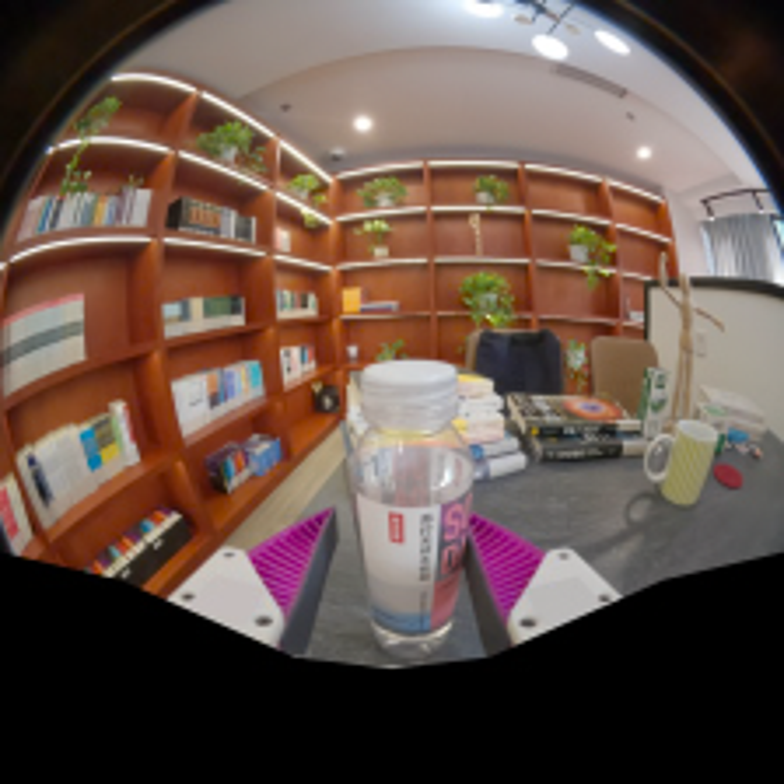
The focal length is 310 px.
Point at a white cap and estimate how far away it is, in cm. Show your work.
Pixel: (397, 393)
Edges: (362, 395), (456, 395)
Apparent size = 456 − 362 = 94 px
True size ≈ 3.4 cm
Depth = focal length × true size ÷ apparent size = 310 × 3.4 ÷ 94 = 11.2 cm
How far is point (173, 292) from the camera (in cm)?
118.9
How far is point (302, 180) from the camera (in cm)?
190.1
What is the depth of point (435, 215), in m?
2.275
